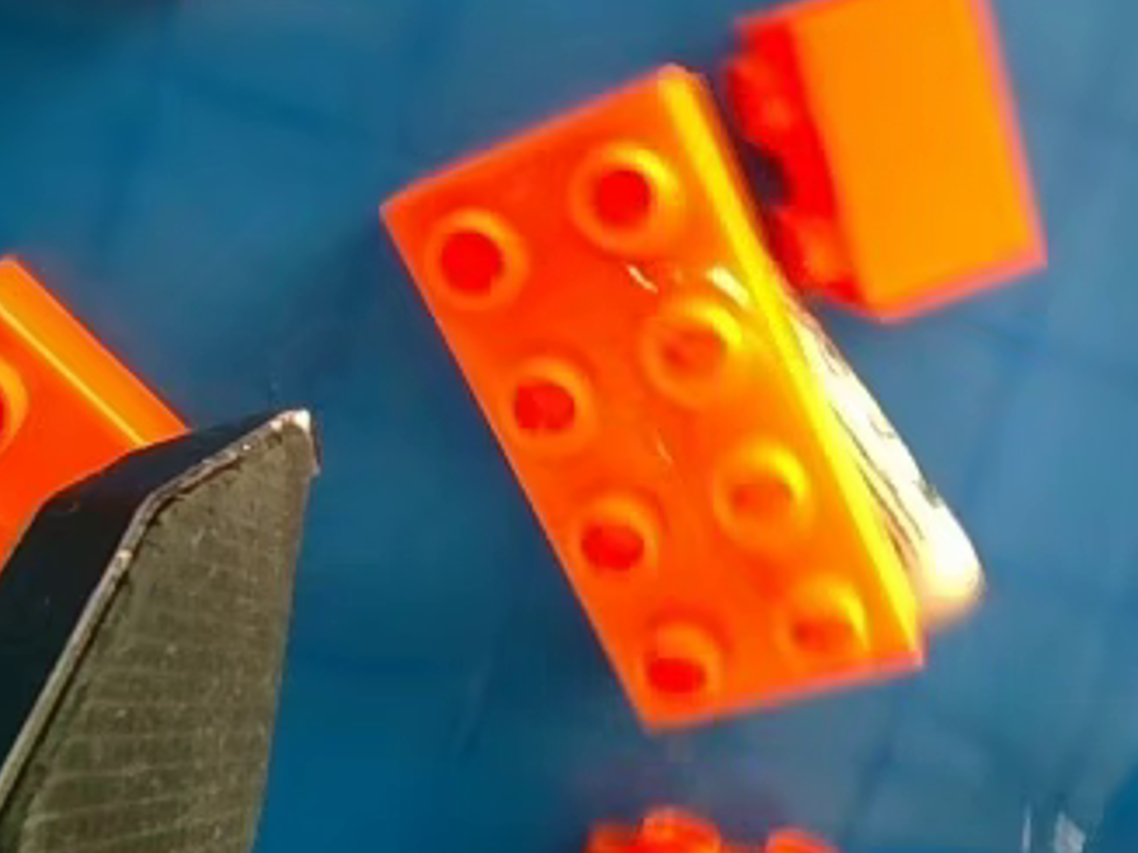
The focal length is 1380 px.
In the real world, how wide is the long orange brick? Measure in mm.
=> Approx. 33 millimetres.
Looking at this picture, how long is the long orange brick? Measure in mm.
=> Approx. 61 millimetres.
